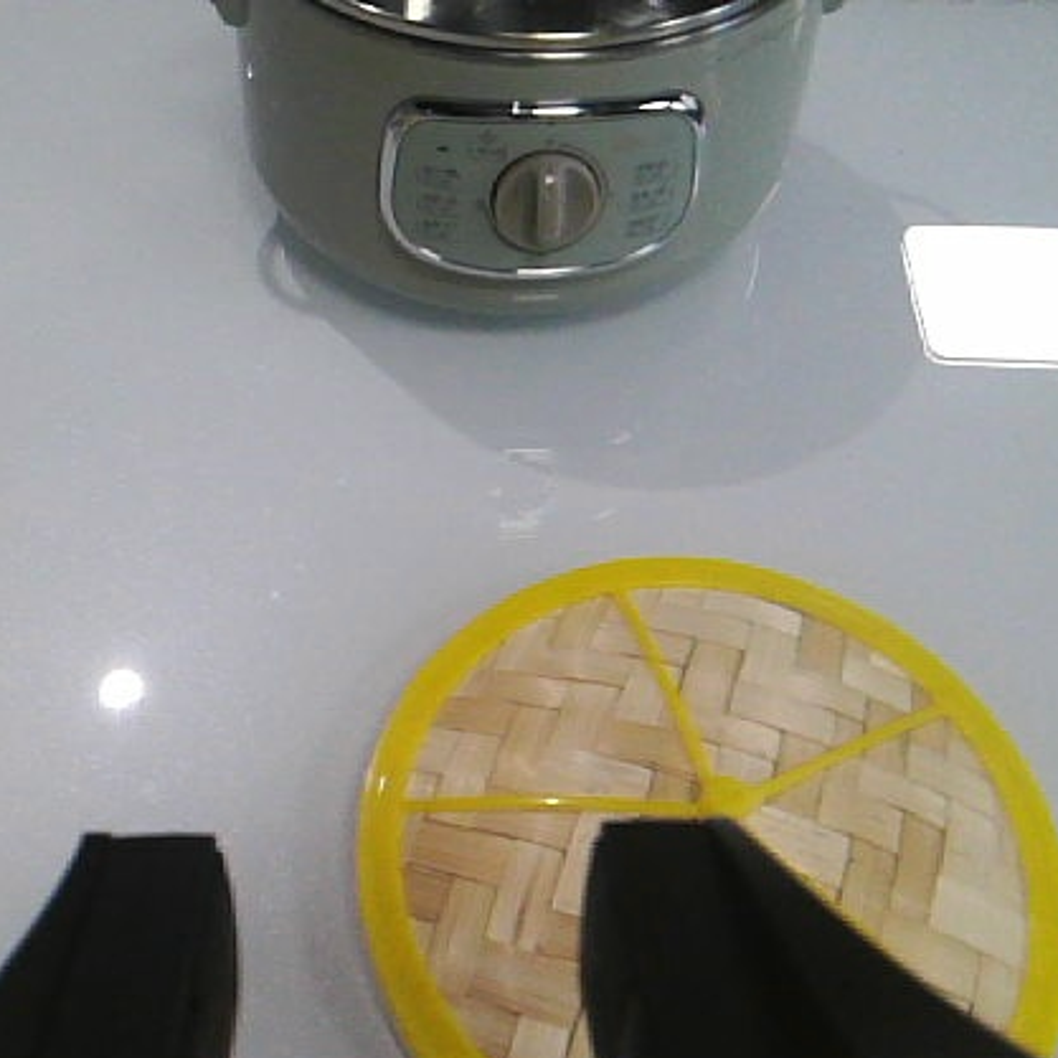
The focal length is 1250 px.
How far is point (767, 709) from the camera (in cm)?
41.1
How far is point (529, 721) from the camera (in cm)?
41.5
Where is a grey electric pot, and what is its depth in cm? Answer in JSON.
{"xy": [483, 153], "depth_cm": 45.6}
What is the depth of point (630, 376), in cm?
53.6
